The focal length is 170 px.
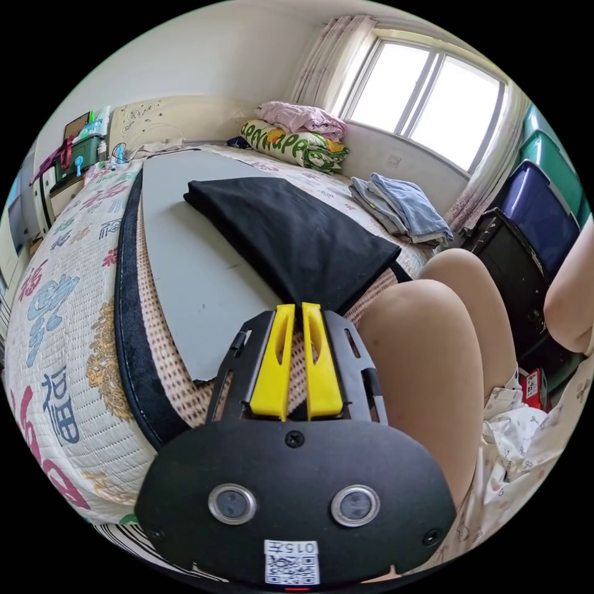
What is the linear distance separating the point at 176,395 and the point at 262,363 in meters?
0.105

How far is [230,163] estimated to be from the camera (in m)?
0.607

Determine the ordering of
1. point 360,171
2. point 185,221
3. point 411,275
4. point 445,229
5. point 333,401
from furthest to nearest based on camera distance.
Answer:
point 360,171 > point 445,229 > point 411,275 > point 185,221 > point 333,401

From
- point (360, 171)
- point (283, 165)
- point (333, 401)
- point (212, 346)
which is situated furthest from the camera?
point (360, 171)

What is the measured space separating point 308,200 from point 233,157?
885 mm

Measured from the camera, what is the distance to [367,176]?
124.3 cm

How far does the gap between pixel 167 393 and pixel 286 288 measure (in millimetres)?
166

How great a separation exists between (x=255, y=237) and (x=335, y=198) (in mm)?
537

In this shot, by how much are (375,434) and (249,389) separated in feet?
0.169

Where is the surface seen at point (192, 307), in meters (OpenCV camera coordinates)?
(-0.113, 0.005, 0.165)

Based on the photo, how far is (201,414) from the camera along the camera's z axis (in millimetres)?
114

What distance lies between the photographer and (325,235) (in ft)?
0.994

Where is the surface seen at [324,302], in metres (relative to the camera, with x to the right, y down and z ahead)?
(0.032, 0.000, 0.216)

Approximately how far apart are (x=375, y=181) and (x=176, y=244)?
0.828 metres

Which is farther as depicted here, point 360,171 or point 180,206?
point 360,171

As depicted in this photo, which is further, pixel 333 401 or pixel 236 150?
pixel 236 150

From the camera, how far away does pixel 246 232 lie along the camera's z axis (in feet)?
0.762

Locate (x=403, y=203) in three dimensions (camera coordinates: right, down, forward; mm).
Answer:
(411, -389, 545)

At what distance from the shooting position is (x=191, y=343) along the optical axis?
14.2cm

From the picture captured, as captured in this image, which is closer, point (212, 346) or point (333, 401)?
point (333, 401)

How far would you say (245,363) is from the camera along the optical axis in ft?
0.253

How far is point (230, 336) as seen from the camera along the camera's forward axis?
16.1 cm

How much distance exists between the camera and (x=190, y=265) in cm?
19.8
